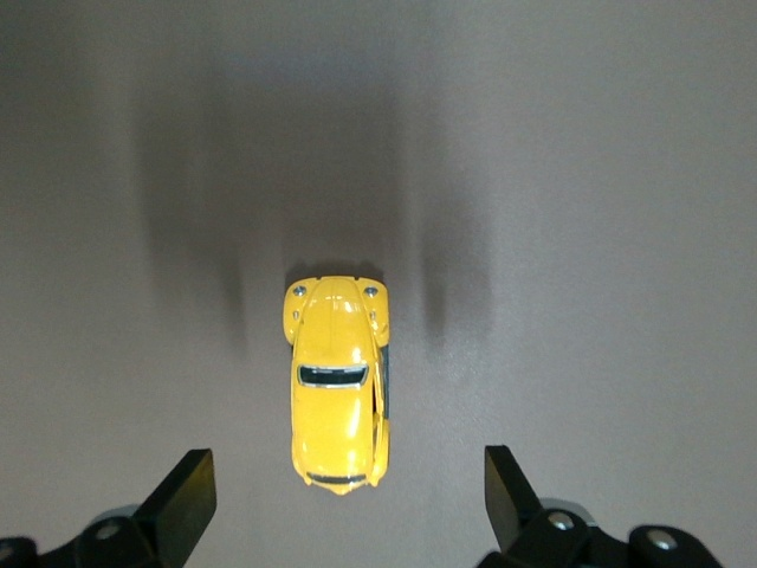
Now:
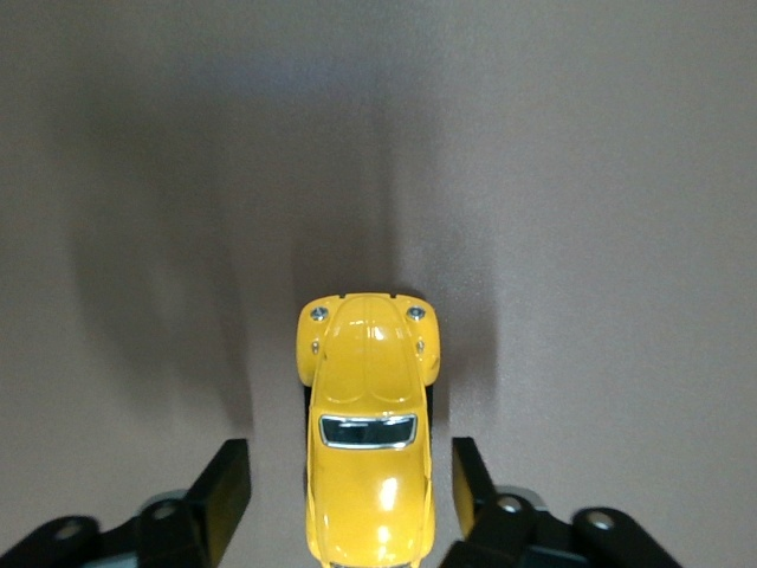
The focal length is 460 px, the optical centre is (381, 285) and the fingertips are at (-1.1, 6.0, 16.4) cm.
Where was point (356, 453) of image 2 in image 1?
[323, 391]
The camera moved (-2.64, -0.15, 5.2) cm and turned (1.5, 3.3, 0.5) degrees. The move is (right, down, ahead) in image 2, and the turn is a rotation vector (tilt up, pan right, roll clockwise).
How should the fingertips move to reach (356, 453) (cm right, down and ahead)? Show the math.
Match in image 1: (323, 391)
Lens distortion: small
Without the rotation = (323, 391) rotated by (-1.5, -3.3, -0.5) degrees = (296, 405)
Parallax in x = 296 - 356 = -60 px
Pixels from centre = 296 - 381 = -85 px
Depth = (focal length * move right - pixels from centre * move ahead) / parallax = (460 * (-2.64) - (-85) * 5.2) / (-60) = (-1214.4 - (-442)) / (-60) = -772.4 / (-60) = 12.9 cm
Right of the camera = (x - centre x) * depth / focal length = (356 - 381) * 12.9 / 460 = -0.7 cm
Down from the camera = (y - centre y) * depth / focal length = (453 - 285) * 12.9 / 460 = 4.7 cm
Offset = (right, down, depth) - fingertips = (-0.7, 4.7, 12.9) - (-1.1, 6.0, 16.4) = (0.4, -1.3, -3.5) cm
If I closed now, would that point be between the fingertips? maybe
